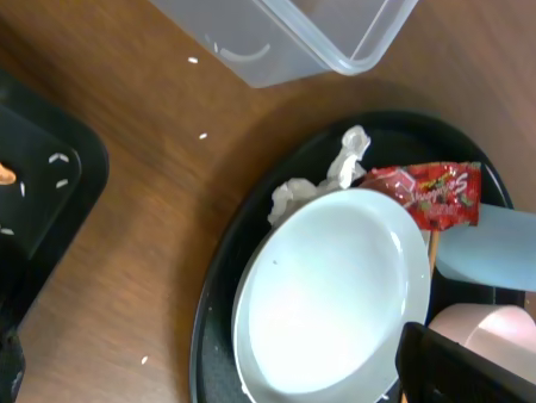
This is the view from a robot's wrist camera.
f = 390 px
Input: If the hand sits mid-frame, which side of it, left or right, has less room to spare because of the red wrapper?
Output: right
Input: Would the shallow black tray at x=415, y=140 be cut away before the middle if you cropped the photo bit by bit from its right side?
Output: yes
